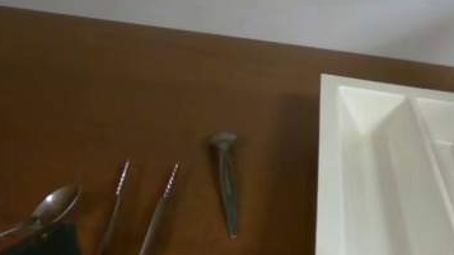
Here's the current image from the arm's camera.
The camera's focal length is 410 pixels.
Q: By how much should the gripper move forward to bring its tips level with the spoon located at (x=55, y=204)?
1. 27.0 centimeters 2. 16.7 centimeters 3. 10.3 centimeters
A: 2
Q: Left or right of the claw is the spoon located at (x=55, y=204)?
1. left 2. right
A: 1
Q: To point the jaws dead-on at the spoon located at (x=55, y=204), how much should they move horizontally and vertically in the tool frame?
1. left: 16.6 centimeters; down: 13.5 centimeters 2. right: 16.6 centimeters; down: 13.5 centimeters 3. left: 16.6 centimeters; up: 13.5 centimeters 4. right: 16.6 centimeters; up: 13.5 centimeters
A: 1
